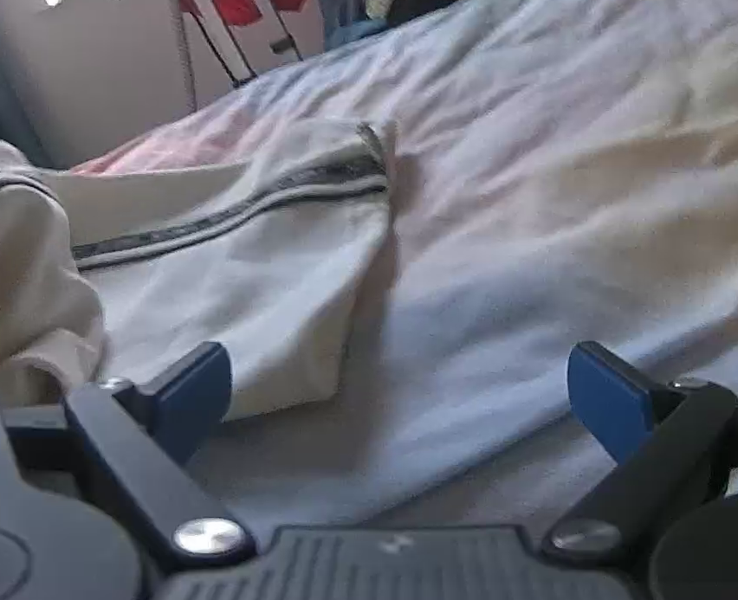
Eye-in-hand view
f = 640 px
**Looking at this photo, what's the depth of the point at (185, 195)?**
463 mm

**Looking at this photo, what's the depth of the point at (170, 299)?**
371 mm

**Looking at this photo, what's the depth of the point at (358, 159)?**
388 mm

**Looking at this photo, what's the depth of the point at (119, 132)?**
1756 mm

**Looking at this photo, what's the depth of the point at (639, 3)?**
440 mm

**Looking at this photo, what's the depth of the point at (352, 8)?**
1317 mm

